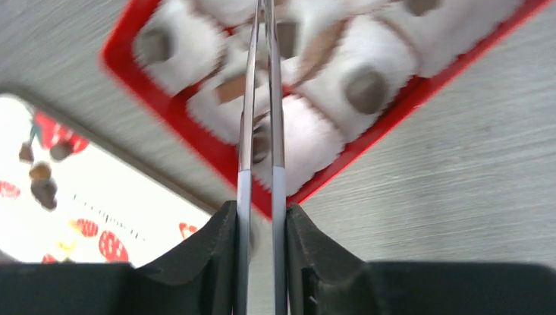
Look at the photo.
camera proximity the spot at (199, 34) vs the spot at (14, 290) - the spot at (14, 290)
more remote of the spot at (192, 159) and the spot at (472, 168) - the spot at (192, 159)
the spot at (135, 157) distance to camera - 36 cm
